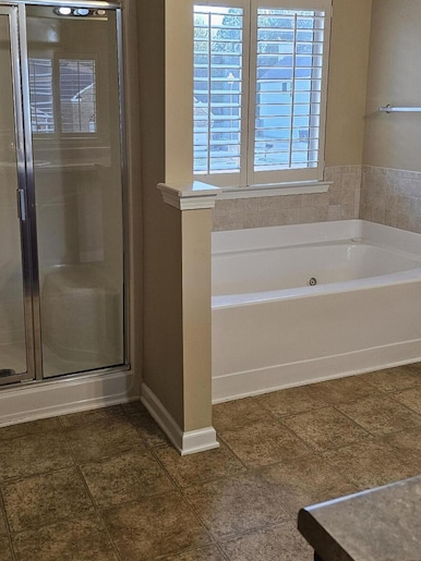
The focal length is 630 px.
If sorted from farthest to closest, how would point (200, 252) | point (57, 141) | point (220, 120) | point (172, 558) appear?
point (220, 120)
point (57, 141)
point (200, 252)
point (172, 558)

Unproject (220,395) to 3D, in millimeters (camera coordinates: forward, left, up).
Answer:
(2997, -45, -536)

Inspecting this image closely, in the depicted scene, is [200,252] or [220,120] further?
[220,120]

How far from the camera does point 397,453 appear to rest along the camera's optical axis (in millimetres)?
2609

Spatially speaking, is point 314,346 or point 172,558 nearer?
point 172,558

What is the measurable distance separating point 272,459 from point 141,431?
1.87ft

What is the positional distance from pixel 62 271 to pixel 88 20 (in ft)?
3.86

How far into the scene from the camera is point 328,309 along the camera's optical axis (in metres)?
3.14

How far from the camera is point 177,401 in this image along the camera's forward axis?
2607 mm

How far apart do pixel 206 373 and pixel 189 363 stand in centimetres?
9

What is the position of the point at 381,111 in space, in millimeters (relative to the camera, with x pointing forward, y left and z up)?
(4018, -1090, 1085)

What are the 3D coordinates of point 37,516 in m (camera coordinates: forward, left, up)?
(2.17, 0.59, -0.80)

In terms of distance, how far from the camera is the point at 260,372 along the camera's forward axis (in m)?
3.06

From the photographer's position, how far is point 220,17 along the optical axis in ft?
11.6

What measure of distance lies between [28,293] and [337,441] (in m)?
1.49

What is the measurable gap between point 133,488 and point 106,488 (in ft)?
0.33

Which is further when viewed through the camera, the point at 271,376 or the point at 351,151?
the point at 351,151

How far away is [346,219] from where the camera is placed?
4.29 meters

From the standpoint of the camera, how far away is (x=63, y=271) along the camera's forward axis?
3018mm

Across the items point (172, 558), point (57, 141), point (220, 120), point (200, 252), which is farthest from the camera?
point (220, 120)

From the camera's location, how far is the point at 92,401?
9.61ft

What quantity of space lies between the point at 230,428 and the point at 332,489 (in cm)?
55

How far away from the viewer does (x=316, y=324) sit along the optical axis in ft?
10.3
